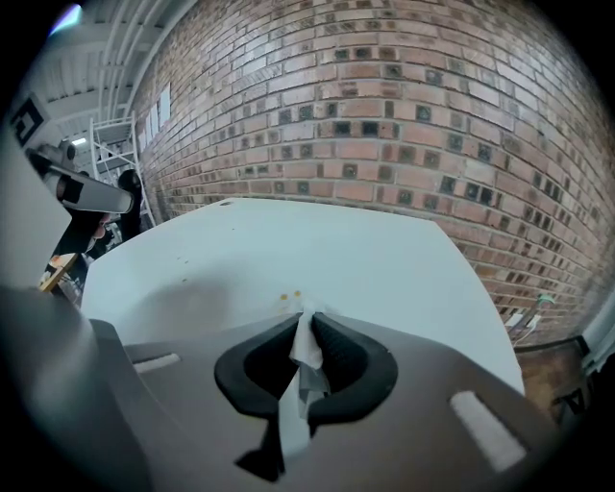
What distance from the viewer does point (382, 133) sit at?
0.308 m

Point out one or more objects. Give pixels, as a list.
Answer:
- crumpled white tissue [306, 339]

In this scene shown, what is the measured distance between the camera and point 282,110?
370mm

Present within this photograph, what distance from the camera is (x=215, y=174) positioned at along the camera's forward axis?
611 millimetres

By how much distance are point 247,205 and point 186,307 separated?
416 mm

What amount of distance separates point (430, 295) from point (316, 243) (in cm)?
17.7

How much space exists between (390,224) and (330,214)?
151 mm

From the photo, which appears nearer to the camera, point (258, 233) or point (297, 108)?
point (258, 233)

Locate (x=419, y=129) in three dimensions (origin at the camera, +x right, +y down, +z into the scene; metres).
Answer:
(0.286, -0.295, 0.262)

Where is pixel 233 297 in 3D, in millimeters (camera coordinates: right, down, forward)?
(-81, 59, 141)

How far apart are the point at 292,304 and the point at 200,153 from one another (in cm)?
89.8

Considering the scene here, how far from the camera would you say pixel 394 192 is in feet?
1.211

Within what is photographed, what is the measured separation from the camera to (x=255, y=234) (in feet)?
0.892

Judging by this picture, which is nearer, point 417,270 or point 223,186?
point 417,270

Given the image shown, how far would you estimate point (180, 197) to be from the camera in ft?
2.845

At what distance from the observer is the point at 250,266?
7.40 inches

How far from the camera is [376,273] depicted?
0.173 m

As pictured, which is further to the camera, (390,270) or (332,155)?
(332,155)
